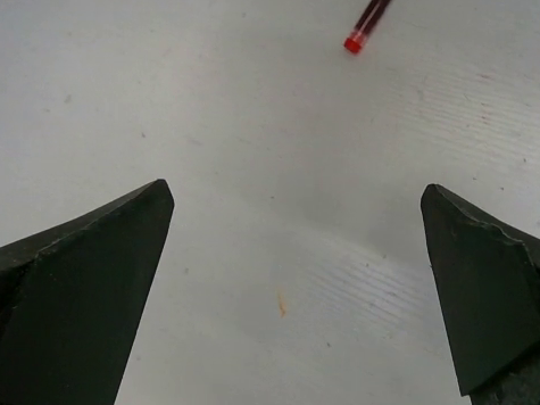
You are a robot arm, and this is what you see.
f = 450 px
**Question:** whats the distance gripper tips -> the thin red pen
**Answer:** 128 millimeters

